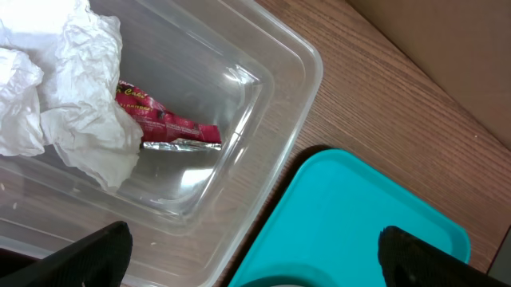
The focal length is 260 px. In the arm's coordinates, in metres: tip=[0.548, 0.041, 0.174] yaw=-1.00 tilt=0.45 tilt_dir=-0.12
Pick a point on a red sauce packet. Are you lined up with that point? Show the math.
Red sauce packet: pixel (172, 134)
Going straight down, the gripper lands at: (204, 158)
Error right in the image: about -0.029 m
Error up in the image: about 0.027 m
Image right, in the arm's axes = (cos(yaw), sin(yaw)) = (cos(-1.00), sin(-1.00)) = (0.540, -0.841)
Image up, in the arm's axes = (-sin(yaw), cos(yaw)) = (0.841, 0.540)
Move = error right * image right + error up * image up = -0.029 * (0.540, -0.841) + 0.027 * (0.841, 0.540) = (0.007, 0.039) m
Target = tip + move = (0.548, 0.041) + (0.007, 0.039) = (0.555, 0.080) m
Length of the move = sqrt(0.007^2 + 0.039^2) = 0.040 m
Lined up (within 0.02 m)? 0.040 >= 0.02, so no
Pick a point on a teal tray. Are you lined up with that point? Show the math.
Teal tray: pixel (313, 250)
Going straight down, the gripper lands at: (204, 158)
Error right in the image: about 0.128 m
Error up in the image: about -0.119 m
Image right, in the arm's axes = (cos(yaw), sin(yaw)) = (cos(-1.00), sin(-1.00)) = (0.540, -0.841)
Image up, in the arm's axes = (-sin(yaw), cos(yaw)) = (0.841, 0.540)
Move = error right * image right + error up * image up = 0.128 * (0.540, -0.841) + (-0.119) * (0.841, 0.540) = (-0.031, -0.172) m
Target = tip + move = (0.548, 0.041) + (-0.031, -0.172) = (0.517, -0.131) m
Length of the move = sqrt((-0.031)^2 + (-0.172)^2) = 0.175 m
Lined up (within 0.02 m)? 0.175 >= 0.02, so no
